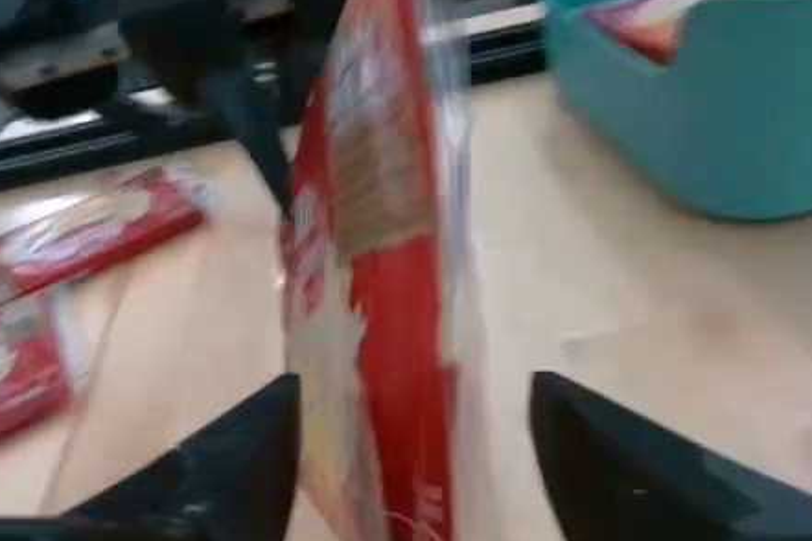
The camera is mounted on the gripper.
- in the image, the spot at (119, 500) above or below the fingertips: Below.
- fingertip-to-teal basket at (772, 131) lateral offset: Right by 7.0 inches.
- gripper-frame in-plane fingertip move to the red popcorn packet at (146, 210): Left by 6.3 inches, down by 1.5 inches.
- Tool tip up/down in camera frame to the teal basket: Up.
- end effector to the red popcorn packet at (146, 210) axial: 12.5 inches.
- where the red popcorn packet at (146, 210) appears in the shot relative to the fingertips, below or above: Above.
